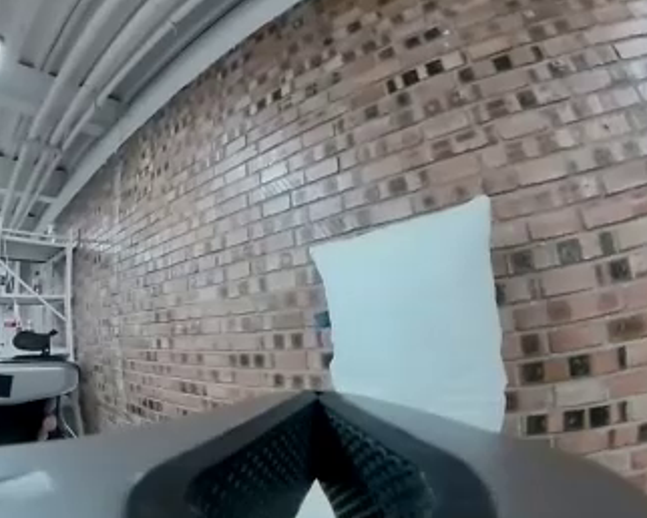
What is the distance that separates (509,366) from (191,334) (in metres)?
1.07

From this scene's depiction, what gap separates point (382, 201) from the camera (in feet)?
2.52

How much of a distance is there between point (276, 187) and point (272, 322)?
429mm

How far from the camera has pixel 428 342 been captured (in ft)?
1.77

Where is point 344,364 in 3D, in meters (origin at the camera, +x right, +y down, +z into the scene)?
(0.045, 0.226, 0.634)

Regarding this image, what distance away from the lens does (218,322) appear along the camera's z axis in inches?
41.66

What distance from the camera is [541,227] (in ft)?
1.87

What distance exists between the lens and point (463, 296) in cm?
52.2

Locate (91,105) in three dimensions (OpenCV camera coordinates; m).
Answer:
(-1.449, -0.942, 1.486)

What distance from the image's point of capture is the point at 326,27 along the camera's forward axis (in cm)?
90.8

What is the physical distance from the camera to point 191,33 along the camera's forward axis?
151.9 cm

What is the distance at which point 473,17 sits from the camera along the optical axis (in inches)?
25.61

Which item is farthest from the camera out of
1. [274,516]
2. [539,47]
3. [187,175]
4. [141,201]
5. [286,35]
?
[141,201]

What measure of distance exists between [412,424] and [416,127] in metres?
0.79

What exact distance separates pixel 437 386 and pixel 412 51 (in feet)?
2.82

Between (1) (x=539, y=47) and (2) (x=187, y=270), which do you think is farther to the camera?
(2) (x=187, y=270)

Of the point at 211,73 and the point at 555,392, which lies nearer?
the point at 555,392

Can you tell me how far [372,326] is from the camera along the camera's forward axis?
1.974ft

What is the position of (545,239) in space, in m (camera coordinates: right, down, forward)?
(0.474, -0.036, 0.566)

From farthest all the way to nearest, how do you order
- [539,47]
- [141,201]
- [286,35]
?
[141,201]
[286,35]
[539,47]

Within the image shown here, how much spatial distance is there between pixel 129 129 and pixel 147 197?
0.66 metres

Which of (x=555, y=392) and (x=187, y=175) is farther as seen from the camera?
(x=187, y=175)

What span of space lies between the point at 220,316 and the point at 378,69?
97.0 centimetres
